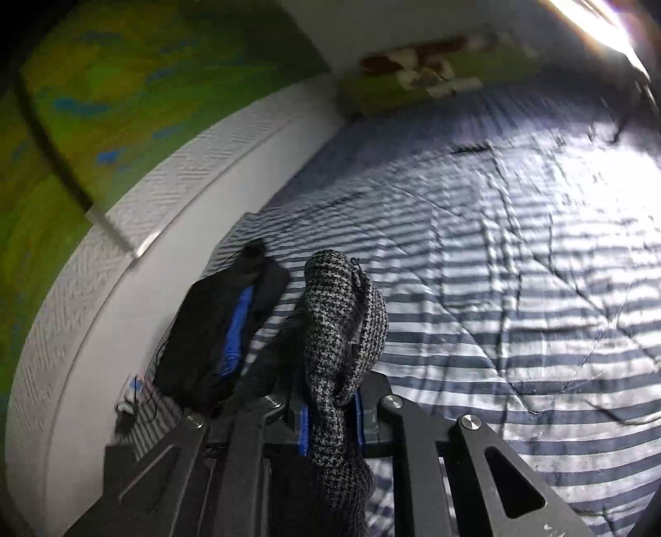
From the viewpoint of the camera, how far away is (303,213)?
0.57m

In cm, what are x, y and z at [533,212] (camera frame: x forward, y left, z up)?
(20.7, -22.2, 7.8)

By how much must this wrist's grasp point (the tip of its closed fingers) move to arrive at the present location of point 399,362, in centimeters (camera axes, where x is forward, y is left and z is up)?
(7.5, -5.7, -3.0)

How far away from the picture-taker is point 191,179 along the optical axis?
25.30 inches

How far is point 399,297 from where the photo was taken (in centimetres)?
25.2

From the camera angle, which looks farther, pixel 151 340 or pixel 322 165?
pixel 322 165

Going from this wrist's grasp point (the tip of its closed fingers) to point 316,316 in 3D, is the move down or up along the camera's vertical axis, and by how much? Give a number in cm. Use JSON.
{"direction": "up", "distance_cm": 2.4}

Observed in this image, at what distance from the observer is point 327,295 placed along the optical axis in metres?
0.10

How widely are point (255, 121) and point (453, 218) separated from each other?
86.1 centimetres

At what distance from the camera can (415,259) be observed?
0.898ft

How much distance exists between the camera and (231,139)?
2.397ft

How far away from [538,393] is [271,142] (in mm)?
1055

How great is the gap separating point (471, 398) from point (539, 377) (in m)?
0.05

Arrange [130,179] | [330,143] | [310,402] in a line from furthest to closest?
1. [330,143]
2. [130,179]
3. [310,402]

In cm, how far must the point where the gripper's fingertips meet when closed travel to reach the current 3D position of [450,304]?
13.4

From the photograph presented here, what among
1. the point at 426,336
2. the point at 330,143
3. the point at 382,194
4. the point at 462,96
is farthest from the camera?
the point at 330,143

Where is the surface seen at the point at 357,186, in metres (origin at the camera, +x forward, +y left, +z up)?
(0.504, -0.055, 0.201)

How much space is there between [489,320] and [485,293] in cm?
2.8

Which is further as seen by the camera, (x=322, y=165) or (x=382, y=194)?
(x=322, y=165)

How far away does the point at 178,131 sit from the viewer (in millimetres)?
573

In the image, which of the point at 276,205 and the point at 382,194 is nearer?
the point at 382,194

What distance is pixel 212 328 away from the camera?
0.28 metres

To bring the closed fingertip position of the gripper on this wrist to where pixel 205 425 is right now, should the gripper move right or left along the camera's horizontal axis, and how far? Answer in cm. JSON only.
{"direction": "left", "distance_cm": 3.9}

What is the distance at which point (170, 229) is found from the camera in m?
0.62

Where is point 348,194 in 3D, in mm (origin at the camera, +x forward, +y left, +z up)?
(499, -36, 181)

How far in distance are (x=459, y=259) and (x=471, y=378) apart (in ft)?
0.41

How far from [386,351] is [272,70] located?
1.21 meters
